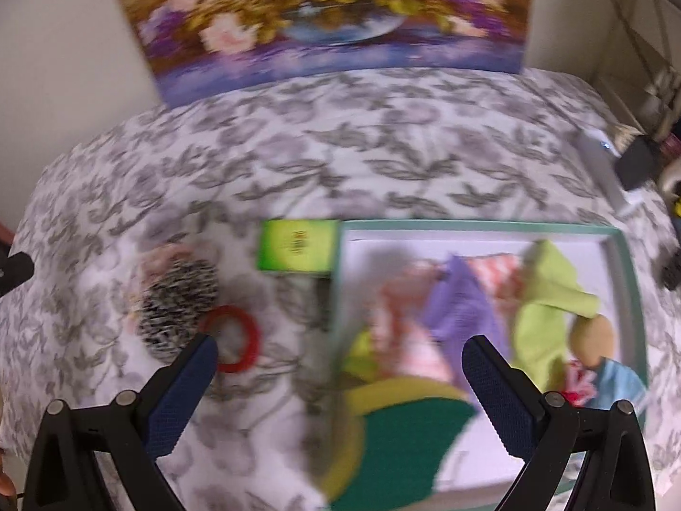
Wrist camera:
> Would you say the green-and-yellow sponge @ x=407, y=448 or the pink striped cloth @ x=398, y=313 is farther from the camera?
the pink striped cloth
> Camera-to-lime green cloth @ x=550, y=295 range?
18.1 centimeters
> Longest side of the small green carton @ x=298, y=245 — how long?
6.6 centimeters
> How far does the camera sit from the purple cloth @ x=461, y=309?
15.4 centimeters
